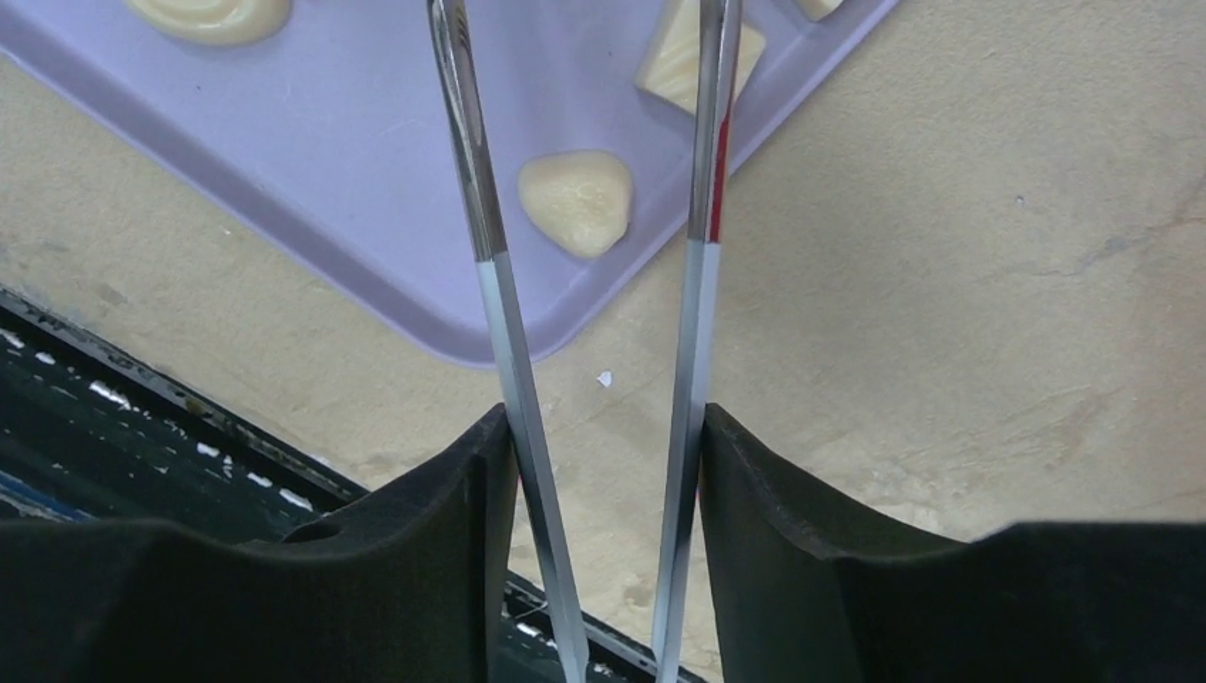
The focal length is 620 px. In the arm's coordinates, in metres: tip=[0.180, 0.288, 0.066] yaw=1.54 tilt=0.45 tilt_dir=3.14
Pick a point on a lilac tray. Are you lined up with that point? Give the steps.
Lilac tray: at (295, 121)
Spot straight below the gripper: (611, 322)
Offset right in the image ≈ -0.088 m
Offset up in the image ≈ 0.062 m
Image right, in the arm's axes = (cos(yaw), sin(yaw)) = (cos(1.54), sin(1.54)) = (0.031, 1.000)
Image up, in the arm's axes = (-sin(yaw), cos(yaw)) = (-1.000, 0.031)
Move = offset right × image right + offset up × image up = -0.088 × (0.031, 1.000) + 0.062 × (-1.000, 0.031) = (-0.065, -0.086) m
Goal = tip + move = (0.180, 0.288) + (-0.065, -0.086) = (0.115, 0.202) m
Length of the move = √((-0.065)² + (-0.086)²) = 0.108 m
Lined up (within 0.02 m)? 0.108 ≥ 0.02, so no
